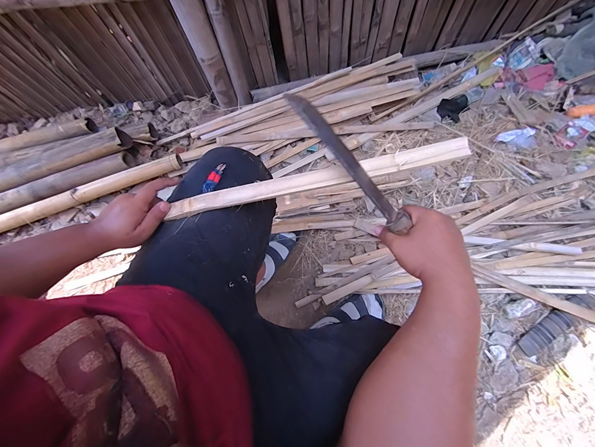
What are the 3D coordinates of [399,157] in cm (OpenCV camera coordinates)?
(13.9, -9.0, 34.3)

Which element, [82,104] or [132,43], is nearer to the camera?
[132,43]

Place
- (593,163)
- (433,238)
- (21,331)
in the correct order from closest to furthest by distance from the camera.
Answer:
(21,331), (433,238), (593,163)

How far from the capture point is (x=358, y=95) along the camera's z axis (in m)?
0.88

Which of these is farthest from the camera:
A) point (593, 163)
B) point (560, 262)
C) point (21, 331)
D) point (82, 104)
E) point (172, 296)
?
point (82, 104)

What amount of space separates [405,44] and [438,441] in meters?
1.13

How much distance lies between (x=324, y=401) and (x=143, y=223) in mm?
369

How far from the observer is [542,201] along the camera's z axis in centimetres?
77.6

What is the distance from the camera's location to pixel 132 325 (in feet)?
0.91

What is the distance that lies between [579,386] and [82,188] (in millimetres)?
1496

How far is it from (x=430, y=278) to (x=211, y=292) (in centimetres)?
32.5

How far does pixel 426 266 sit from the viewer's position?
29.5 cm

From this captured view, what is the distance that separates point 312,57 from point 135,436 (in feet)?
3.39

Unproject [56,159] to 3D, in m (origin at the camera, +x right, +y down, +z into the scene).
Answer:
(-0.759, -0.203, 0.796)

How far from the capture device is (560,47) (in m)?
0.95

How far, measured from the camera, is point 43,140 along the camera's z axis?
2.824ft

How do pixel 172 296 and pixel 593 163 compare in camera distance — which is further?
pixel 593 163

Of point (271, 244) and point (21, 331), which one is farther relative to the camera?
point (271, 244)

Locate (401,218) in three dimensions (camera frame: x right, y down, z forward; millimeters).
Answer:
(139, -6, 337)

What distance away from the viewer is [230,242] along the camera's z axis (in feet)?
1.40

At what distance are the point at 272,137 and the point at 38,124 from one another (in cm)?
90.2

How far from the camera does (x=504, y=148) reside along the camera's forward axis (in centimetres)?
85.4

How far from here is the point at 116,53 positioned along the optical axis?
80.8cm
